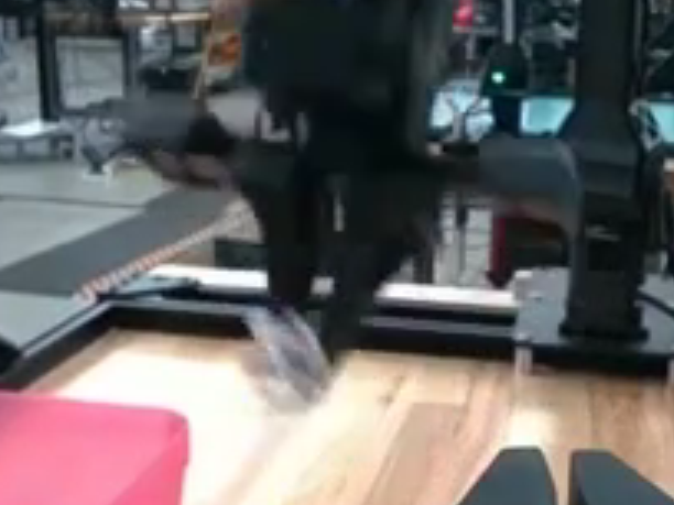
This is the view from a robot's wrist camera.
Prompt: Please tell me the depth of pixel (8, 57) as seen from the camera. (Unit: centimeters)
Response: 539.5

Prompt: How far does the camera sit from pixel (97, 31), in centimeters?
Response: 517.0

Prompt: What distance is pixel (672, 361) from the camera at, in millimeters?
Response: 694

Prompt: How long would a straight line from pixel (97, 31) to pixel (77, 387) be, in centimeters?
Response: 469.4

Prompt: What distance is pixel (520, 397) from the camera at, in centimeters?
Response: 67.0

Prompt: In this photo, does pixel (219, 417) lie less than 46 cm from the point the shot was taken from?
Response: Nope

